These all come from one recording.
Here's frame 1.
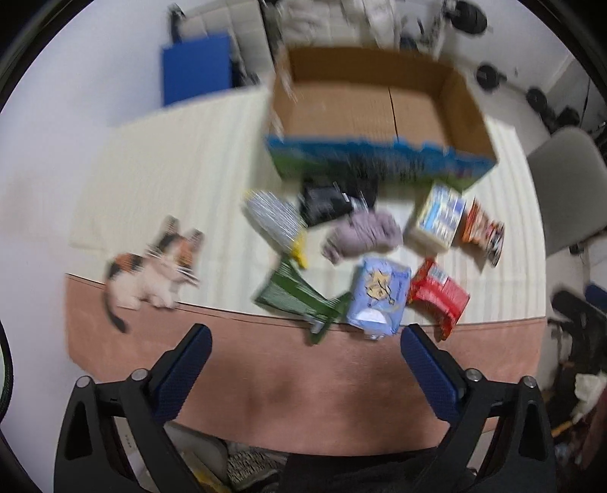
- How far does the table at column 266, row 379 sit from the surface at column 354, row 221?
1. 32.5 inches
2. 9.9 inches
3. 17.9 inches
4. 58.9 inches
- 2
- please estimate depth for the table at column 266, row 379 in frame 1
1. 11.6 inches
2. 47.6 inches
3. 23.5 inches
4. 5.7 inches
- 1
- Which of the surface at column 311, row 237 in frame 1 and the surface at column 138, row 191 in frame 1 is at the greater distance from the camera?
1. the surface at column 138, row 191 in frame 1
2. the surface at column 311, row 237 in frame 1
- 1
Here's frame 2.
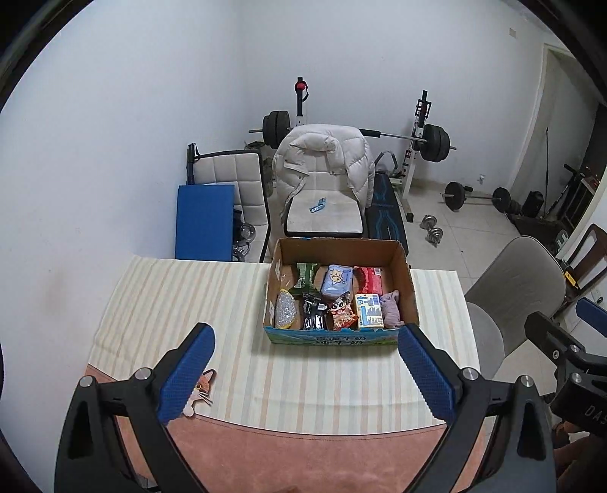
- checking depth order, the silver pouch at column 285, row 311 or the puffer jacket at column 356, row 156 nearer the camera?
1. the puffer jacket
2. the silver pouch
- 2
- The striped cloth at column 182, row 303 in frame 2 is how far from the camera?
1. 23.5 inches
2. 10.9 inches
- 1
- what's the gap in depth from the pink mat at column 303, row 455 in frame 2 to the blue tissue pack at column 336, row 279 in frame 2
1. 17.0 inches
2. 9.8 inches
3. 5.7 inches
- 2
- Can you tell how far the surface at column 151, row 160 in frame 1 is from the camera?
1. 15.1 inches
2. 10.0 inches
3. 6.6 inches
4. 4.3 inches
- 1
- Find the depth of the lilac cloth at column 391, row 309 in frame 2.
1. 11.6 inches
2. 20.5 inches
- 2
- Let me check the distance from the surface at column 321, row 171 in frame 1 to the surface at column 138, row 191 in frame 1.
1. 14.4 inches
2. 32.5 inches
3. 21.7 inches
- 1
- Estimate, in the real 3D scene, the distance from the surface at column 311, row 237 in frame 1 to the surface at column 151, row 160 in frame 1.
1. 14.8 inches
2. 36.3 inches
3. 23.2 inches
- 1
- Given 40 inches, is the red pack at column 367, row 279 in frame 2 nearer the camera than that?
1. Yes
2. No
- 1
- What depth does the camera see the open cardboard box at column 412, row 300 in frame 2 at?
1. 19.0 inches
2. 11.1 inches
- 1
